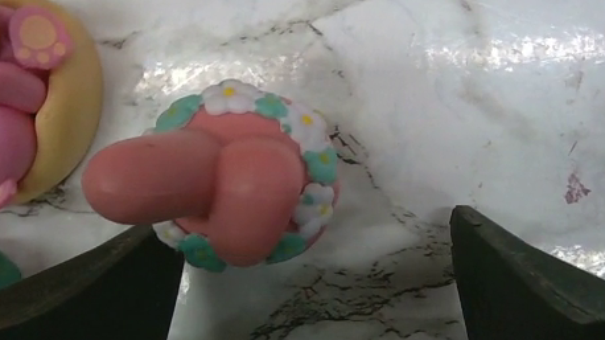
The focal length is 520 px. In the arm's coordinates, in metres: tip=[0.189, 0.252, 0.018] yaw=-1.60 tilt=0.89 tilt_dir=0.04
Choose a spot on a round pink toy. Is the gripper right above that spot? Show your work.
Round pink toy: pixel (233, 173)
Spot straight below the gripper: (316, 222)
Offset right in the picture ≈ -0.007 m
Offset up in the picture ≈ 0.015 m
Picture right, in the arm's axes = (cos(yaw), sin(yaw)) = (cos(-1.60), sin(-1.60)) = (-0.029, -1.000)
Picture up, in the arm's axes = (-sin(yaw), cos(yaw)) = (1.000, -0.029)
Move = offset right × picture right + offset up × picture up = -0.007 × (-0.029, -1.000) + 0.015 × (1.000, -0.029) = (0.015, 0.007) m
New position = tip + move = (0.189, 0.252) + (0.015, 0.007) = (0.204, 0.259) m
Distance to move = √(0.015² + 0.007²) = 0.017 m
Lined up (within 0.02 m)? 0.017 < 0.02, so yes
